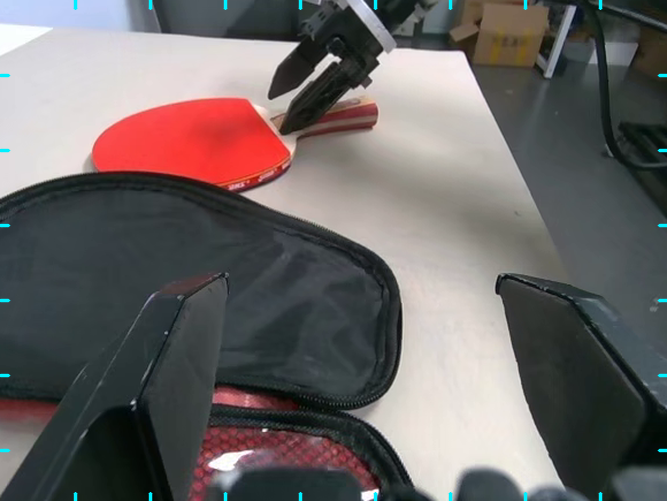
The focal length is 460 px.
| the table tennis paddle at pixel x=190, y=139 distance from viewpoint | 392 mm |
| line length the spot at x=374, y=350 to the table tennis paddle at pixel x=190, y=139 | 264 mm |
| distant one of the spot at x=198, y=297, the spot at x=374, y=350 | The spot at x=374, y=350 |
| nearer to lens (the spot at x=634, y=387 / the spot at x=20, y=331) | The spot at x=634, y=387 |
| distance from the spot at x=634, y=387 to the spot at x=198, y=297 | 69 mm |
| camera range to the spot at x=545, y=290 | 86 mm |
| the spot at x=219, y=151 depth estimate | 375 mm |
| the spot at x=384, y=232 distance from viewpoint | 320 mm |
